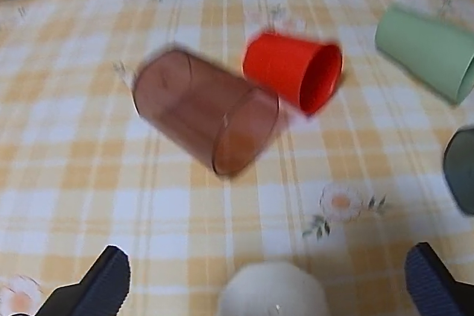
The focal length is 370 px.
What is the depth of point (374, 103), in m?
0.331
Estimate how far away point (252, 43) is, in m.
0.308
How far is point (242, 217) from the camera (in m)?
0.252
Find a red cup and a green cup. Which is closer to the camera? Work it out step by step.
Red cup: pixel (303, 70), depth ≈ 27.0 cm
Green cup: pixel (443, 54), depth ≈ 30.4 cm
Compare the depths: 27.0 < 30.4
Closer to the camera: red cup
